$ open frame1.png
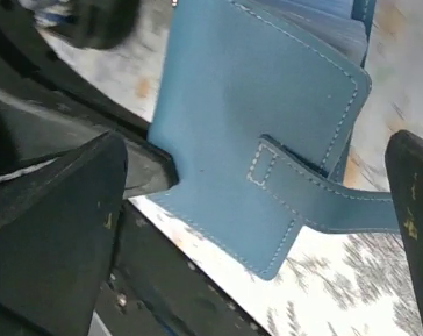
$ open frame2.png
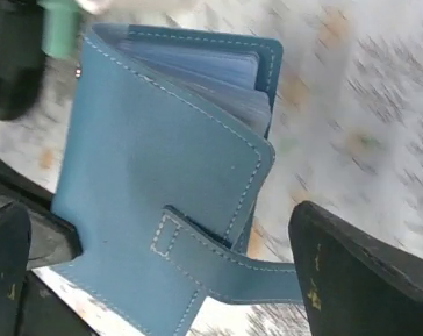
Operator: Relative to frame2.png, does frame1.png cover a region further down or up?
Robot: Down
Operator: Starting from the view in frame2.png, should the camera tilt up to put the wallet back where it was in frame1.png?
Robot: No
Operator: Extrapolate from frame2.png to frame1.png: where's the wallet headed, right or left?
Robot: Right
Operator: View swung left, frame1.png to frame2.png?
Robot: No
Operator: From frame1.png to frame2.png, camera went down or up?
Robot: Up
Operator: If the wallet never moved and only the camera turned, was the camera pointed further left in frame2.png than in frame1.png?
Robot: No
